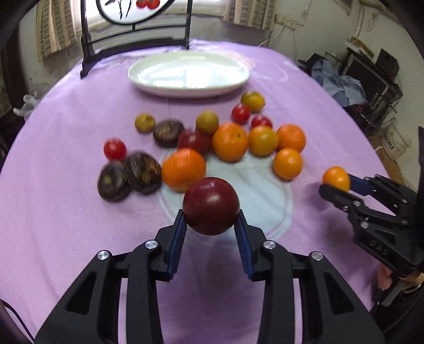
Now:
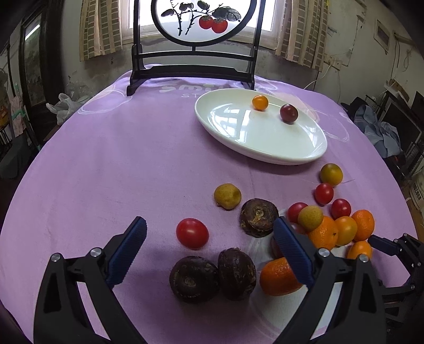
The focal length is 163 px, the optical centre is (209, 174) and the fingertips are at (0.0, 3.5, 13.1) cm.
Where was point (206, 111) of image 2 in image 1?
[137, 71]
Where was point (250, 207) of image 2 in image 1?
[159, 126]
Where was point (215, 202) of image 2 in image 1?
[136, 130]
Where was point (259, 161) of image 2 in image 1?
[178, 99]
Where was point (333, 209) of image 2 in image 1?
[250, 125]
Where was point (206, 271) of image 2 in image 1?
[117, 168]
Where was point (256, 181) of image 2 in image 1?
[173, 111]
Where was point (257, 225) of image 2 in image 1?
[163, 136]
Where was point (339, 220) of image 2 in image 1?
[253, 130]
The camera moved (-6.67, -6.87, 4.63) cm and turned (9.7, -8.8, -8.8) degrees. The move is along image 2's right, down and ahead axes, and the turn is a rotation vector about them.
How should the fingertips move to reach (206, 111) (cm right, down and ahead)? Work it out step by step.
Match in image 1: (137, 71)
Lens distortion: too large to triangulate
Depth ~ 28.8 cm
Right of the camera ~ -0.6 cm
Down from the camera ~ -11.7 cm
Offset = (right, down, depth) - fingertips = (-0.6, -11.7, 28.8) - (0.0, 3.5, 13.1) = (-0.6, -15.2, 15.7) cm
Between the fingers? no
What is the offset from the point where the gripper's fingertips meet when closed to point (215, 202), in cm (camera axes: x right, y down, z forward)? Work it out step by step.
Match in image 1: (136, 130)
Lens distortion: too large to triangulate
Depth ~ 18.1 cm
Right of the camera = (x - centre x) * depth / focal length = (215 - 209) * 18.1 / 163 = 0.7 cm
Down from the camera = (y - centre y) * depth / focal length = (202 - 174) * 18.1 / 163 = 3.1 cm
Offset = (right, down, depth) - fingertips = (0.7, 3.1, 18.1) - (0.0, 3.5, 13.1) = (0.7, -0.4, 5.0) cm
Between the fingers? no
